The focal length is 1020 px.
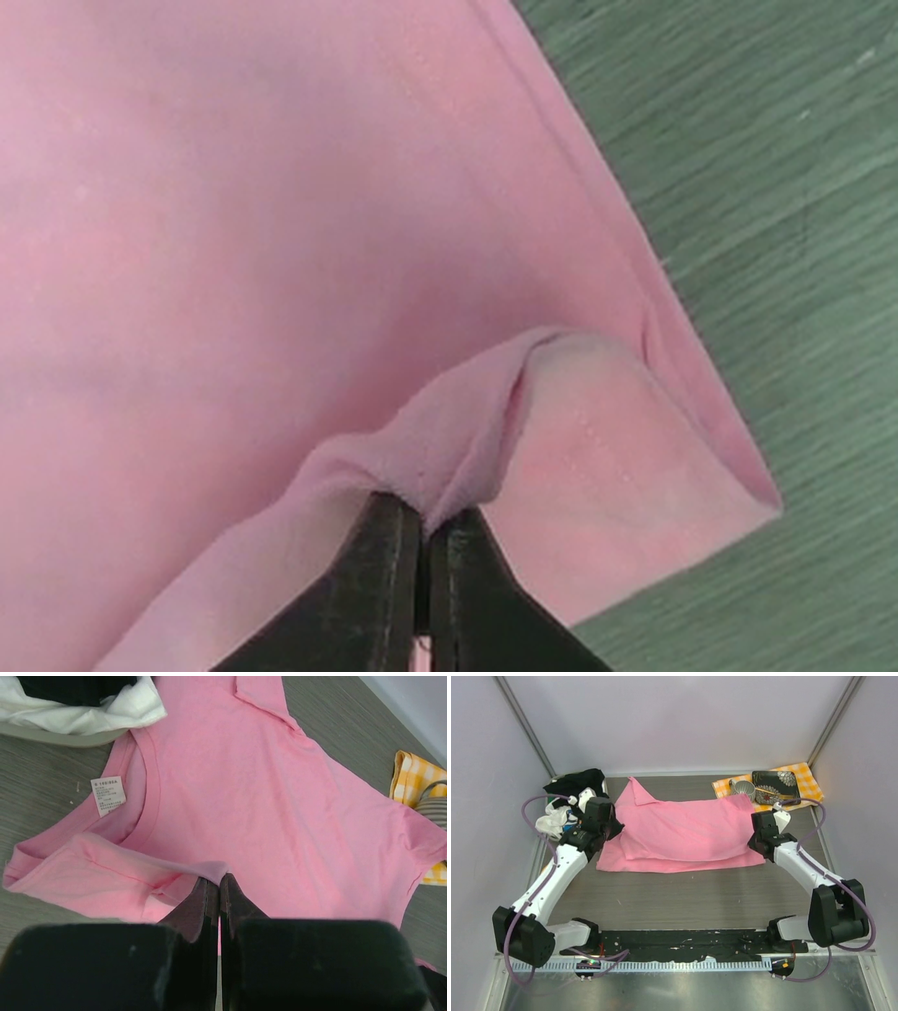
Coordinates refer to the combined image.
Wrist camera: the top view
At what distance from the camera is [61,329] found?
0.780 ft

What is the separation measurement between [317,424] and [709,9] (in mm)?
122

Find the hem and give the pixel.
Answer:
[505,422]

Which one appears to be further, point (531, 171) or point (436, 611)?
point (531, 171)

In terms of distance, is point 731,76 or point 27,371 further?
point 27,371

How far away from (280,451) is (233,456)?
11mm

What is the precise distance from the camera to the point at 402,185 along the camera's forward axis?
22.3 centimetres

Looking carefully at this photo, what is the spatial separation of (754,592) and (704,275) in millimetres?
70

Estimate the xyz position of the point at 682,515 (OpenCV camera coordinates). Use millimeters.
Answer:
(50, 39, 217)

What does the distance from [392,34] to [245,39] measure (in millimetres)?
33

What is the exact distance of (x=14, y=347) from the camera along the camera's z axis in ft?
0.787

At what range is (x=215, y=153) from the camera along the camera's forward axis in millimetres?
229

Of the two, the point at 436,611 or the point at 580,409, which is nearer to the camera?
the point at 436,611

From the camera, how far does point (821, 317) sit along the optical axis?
0.695 ft

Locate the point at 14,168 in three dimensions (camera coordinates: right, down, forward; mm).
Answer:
(-101, -38, 236)

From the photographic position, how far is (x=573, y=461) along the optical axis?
0.217 meters

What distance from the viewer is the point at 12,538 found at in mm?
244

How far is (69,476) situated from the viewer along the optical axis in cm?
24.0
